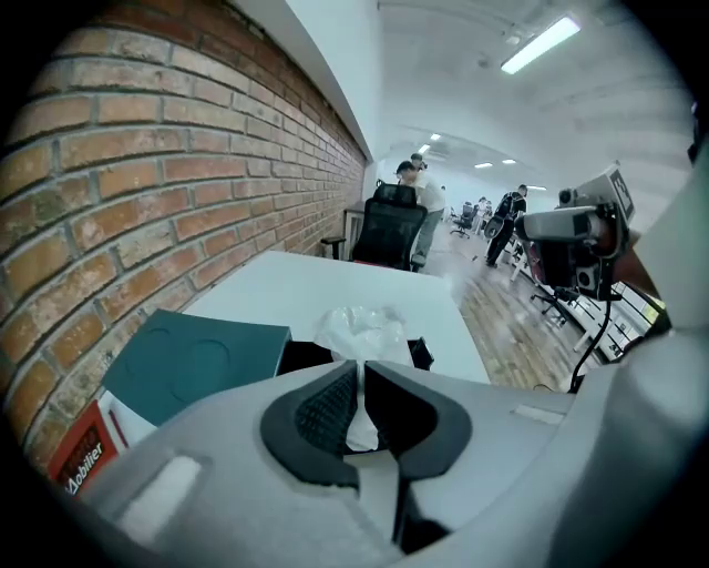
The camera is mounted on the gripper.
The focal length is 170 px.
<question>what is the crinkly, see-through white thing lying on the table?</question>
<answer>it looks like a thin plastic bag.</answer>
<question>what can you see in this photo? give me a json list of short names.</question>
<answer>["brick wall", "white table", "office chair", "plastic bag", "dark green flat object", "gripper", "people", "ceiling lights", "wood floor"]</answer>
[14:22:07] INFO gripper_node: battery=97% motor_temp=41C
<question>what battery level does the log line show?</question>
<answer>the log shows the battery at 97%.</answer>
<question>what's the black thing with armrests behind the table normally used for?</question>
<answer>sitting on</answer>
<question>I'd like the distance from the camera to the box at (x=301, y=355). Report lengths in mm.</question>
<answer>~202 millimetres.</answer>
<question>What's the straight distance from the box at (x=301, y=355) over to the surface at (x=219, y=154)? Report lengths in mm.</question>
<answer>~469 millimetres.</answer>
